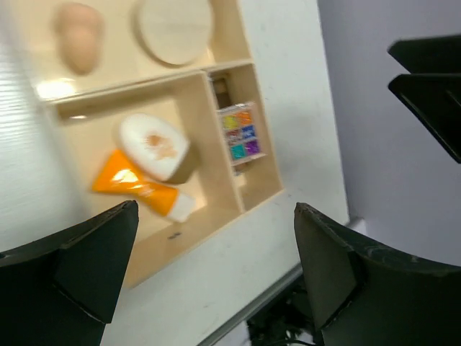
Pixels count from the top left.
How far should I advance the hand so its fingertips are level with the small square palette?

around 189 millimetres

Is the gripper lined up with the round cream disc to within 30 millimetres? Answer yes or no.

no

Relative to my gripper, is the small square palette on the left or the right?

right

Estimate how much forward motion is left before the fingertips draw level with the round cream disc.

around 239 millimetres

